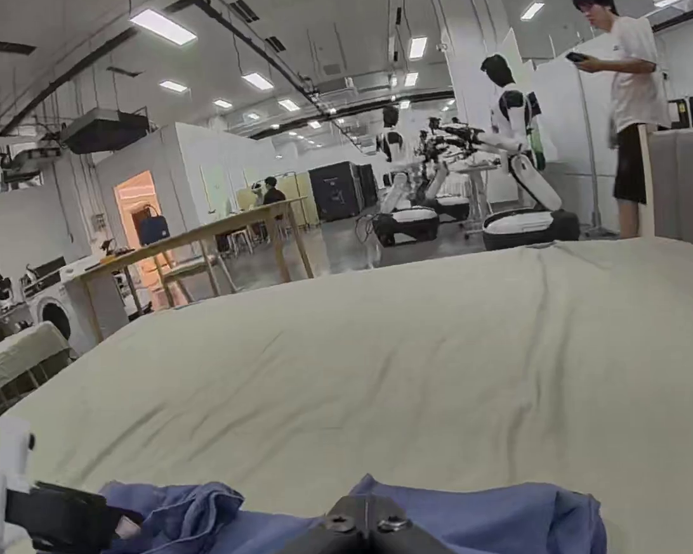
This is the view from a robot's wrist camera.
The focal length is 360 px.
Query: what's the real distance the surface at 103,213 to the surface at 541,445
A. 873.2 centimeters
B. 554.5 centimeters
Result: A
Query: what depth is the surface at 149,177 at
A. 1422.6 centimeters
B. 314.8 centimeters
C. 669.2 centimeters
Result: C
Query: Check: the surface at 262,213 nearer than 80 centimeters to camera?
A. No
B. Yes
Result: A
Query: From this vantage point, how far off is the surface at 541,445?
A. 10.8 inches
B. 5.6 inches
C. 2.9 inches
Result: A
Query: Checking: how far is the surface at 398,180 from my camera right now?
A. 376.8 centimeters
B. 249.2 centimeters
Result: A
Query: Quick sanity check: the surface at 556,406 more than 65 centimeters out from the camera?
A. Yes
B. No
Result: B
